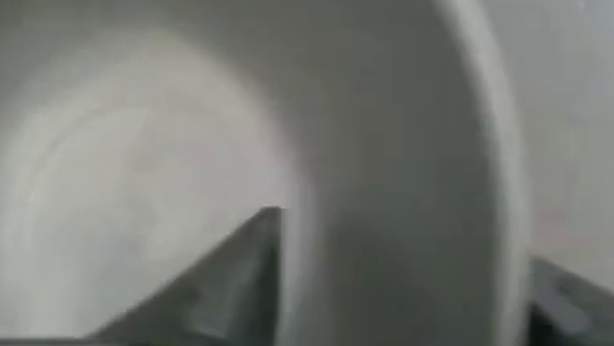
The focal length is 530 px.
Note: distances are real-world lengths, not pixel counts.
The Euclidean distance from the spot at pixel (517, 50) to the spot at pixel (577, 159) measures 4.0 cm.
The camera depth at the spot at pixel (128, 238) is 15.3 cm.
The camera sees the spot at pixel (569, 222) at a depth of 16.0 cm.
